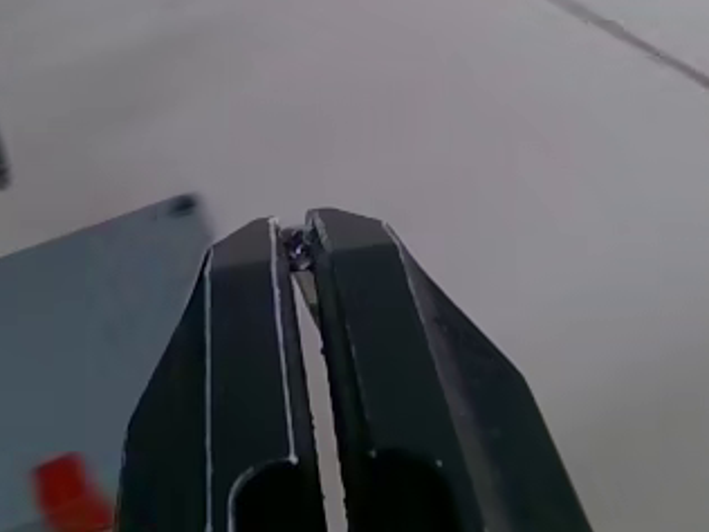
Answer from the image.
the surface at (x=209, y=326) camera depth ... 3.0 inches
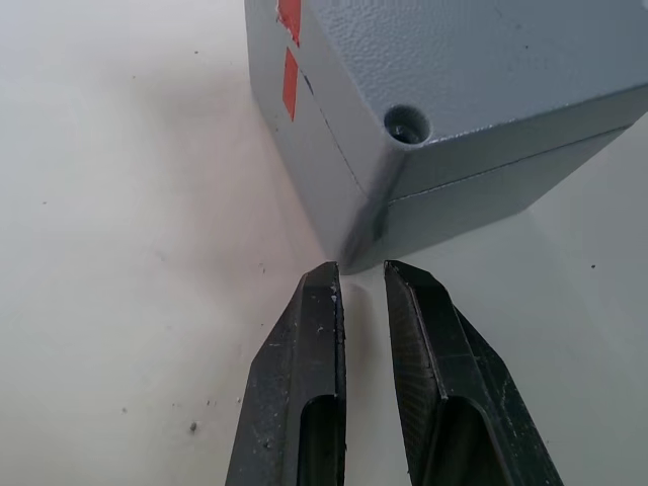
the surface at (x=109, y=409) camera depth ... 3.5 inches
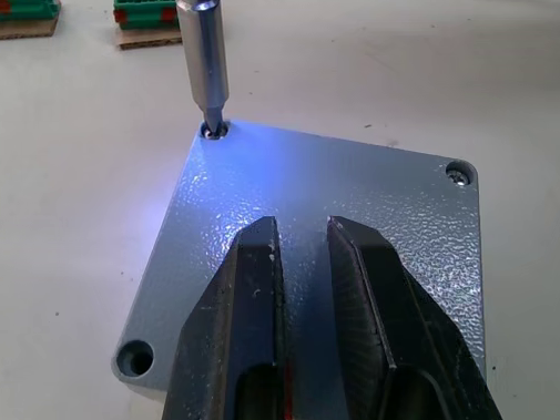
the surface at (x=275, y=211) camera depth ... 4.3 inches
